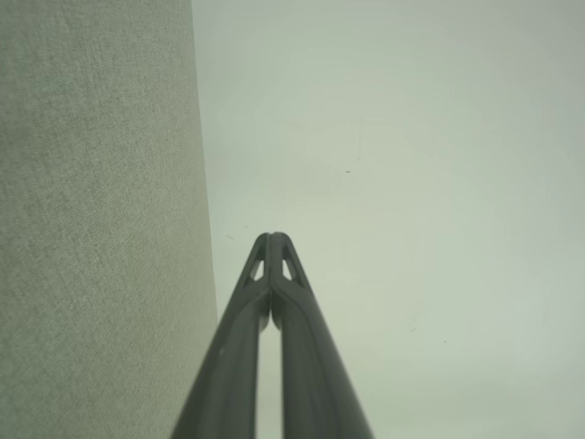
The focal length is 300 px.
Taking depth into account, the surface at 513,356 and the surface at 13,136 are 42 in apart.
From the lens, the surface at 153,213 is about 9 in away.
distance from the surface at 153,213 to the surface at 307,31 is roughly 16 in
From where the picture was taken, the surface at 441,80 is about 19 in away.
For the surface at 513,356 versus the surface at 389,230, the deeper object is the surface at 513,356.
